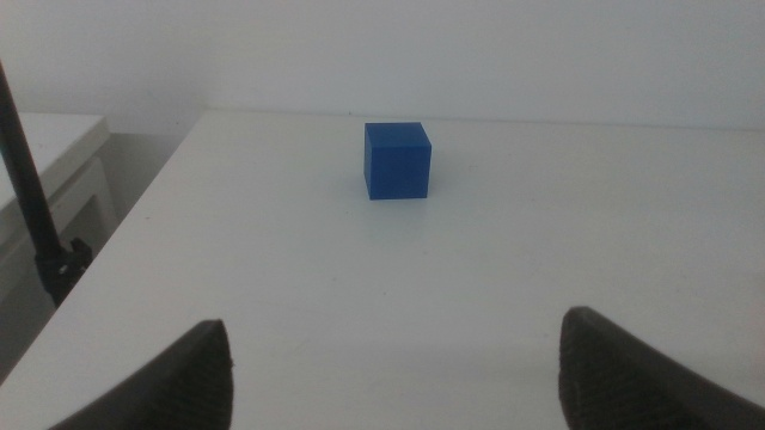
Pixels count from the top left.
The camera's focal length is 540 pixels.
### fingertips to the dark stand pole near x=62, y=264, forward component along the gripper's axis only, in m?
~0.321m

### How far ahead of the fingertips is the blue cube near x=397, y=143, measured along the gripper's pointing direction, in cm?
~33.6cm

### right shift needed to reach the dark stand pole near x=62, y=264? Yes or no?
no

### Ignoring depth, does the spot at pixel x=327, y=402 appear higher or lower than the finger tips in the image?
lower

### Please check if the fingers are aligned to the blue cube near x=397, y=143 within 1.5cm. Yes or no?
no

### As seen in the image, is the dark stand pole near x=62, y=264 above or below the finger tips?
above

